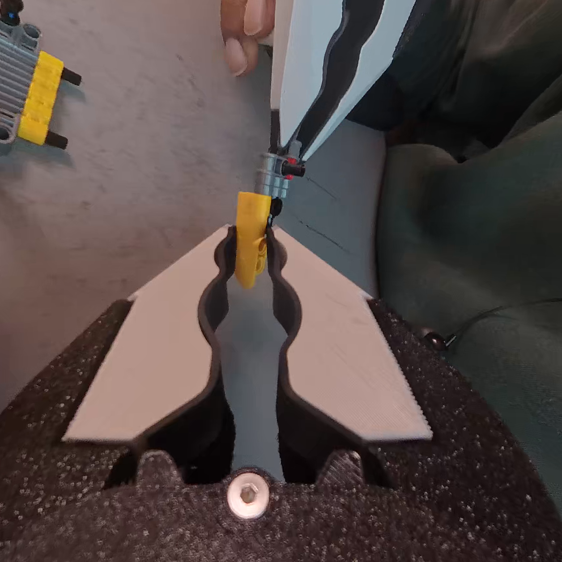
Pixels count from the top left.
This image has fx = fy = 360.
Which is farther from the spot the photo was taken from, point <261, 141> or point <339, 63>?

Point <261, 141> is more distant.

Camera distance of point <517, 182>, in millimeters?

I'd estimate 248 millimetres.

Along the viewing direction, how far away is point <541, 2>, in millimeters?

Around 312 millimetres.

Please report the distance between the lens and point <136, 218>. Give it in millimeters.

The depth is 145 millimetres.

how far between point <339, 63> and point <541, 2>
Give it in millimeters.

I get 289 millimetres.

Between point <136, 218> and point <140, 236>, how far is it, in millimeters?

They're about 8 millimetres apart.

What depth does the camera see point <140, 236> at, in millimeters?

144 millimetres or so.

